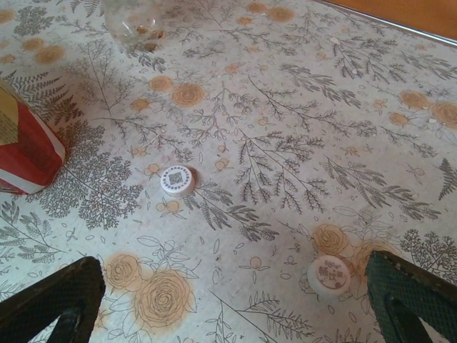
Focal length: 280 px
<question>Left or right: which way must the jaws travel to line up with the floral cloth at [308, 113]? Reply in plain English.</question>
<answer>Right.</answer>
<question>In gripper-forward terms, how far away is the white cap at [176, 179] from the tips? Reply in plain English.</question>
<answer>About 0.153 m along the axis.</answer>
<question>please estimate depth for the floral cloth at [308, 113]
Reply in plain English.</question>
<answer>Roughly 0.304 m from the viewpoint.</answer>
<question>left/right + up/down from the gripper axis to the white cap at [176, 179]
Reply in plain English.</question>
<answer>The alignment correction needed for the white cap at [176, 179] in the end effector's frame is 0.051 m left and 0.046 m down.</answer>
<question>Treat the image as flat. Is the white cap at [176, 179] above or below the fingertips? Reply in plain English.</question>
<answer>In the image, the white cap at [176, 179] is above the fingertips.</answer>
